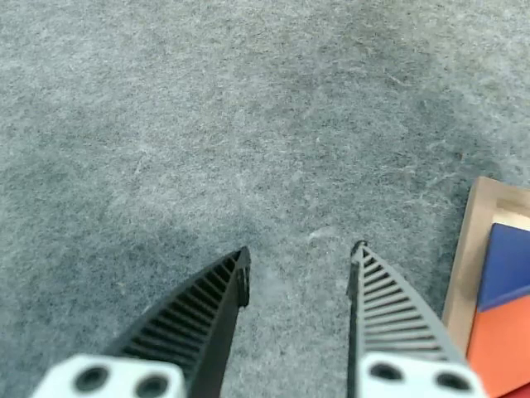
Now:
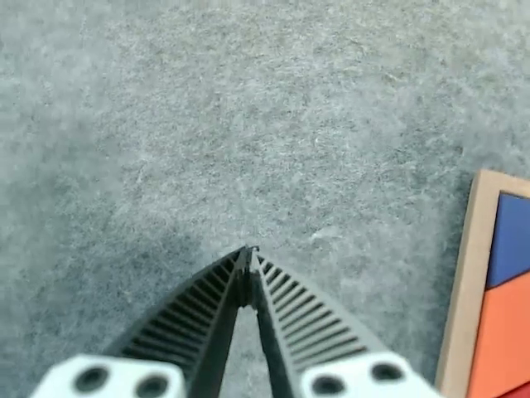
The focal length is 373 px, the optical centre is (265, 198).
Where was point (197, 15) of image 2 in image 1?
[202, 7]
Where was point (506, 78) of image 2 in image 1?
[507, 87]
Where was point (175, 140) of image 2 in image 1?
[175, 132]
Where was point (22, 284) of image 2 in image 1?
[14, 272]
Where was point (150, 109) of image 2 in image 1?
[151, 99]
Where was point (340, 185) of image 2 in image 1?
[340, 185]
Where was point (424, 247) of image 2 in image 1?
[420, 252]
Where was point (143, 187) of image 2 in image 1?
[141, 178]
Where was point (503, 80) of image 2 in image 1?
[504, 88]
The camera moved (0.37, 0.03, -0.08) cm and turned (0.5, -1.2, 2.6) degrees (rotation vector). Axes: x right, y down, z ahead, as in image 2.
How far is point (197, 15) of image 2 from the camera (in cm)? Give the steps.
Same point in image 1: (202, 7)
Lens distortion: small
With the camera's turn undone = (202, 7) rotated by (-0.5, 1.2, -2.6) degrees = (202, 15)
Shift in x = 202 - 197 = 5 px, too small to triangulate
Estimated depth: about 25.9 cm
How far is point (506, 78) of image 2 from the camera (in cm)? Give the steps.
Same point in image 1: (507, 87)
Lens distortion: small
With the camera's turn undone = (507, 87) rotated by (-0.5, 1.2, -2.6) degrees = (512, 78)
Shift in x = 512 - 506 = 6 px, too small to triangulate
Estimated depth: about 22.3 cm
